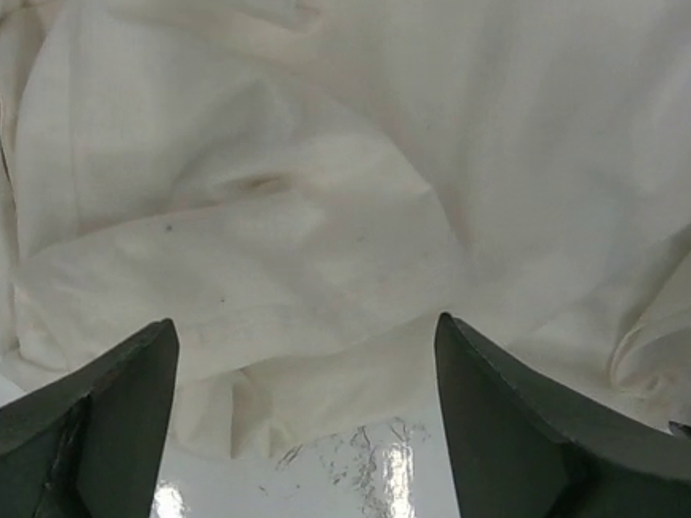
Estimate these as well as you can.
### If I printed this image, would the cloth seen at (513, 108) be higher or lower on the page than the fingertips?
Higher.

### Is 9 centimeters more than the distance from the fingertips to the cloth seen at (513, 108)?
No.

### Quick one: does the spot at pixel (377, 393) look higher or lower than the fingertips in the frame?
Lower.

